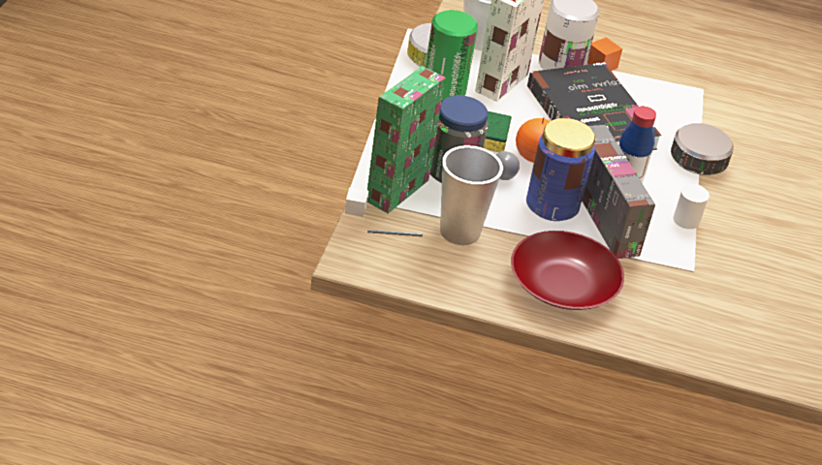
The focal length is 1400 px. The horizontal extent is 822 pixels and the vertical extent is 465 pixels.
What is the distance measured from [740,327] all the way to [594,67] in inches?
20.88

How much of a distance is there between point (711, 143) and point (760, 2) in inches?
18.67

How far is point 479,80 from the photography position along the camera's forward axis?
205.2 centimetres

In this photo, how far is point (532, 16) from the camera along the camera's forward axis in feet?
6.63

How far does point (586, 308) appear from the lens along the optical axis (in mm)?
1707

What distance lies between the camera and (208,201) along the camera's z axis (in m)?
2.85

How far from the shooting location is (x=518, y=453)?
8.008 ft

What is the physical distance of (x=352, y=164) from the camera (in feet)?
9.84

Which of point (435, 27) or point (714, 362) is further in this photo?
point (435, 27)

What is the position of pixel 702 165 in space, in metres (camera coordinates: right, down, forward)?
(0.409, -0.095, 1.963)

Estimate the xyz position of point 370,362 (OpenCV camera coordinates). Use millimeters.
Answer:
(-74, 239, 2563)

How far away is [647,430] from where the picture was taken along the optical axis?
8.261 feet

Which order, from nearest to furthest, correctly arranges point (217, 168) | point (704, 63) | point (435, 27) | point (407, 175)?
point (407, 175) → point (435, 27) → point (704, 63) → point (217, 168)

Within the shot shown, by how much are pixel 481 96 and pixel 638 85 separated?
254 millimetres

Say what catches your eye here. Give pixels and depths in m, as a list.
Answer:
- cylinder [690, 206]: 1.859 m
- box [404, 139]: 1.767 m

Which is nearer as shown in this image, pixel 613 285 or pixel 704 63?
pixel 613 285

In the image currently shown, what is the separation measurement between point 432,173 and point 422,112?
0.451 ft

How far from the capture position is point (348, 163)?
299.9 cm
